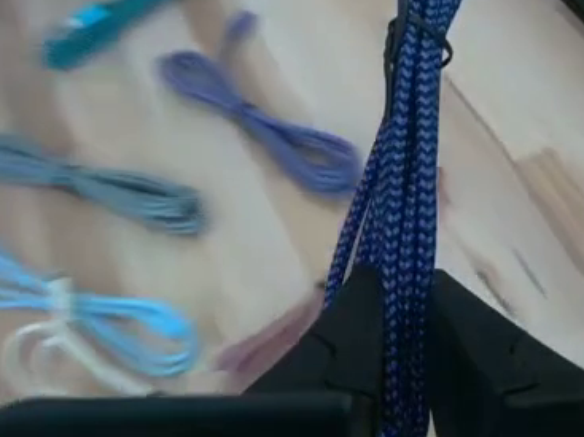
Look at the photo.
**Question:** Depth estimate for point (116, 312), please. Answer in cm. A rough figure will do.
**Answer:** 29 cm.

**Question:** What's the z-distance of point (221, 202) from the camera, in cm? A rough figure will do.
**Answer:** 31 cm.

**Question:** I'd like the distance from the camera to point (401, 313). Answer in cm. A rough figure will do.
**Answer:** 10 cm.

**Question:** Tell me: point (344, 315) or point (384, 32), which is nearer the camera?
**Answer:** Point (344, 315).

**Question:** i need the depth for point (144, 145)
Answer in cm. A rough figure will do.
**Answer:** 33 cm.

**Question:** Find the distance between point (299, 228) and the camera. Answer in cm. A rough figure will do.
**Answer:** 29 cm.

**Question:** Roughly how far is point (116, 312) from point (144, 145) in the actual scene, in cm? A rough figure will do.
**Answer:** 10 cm.

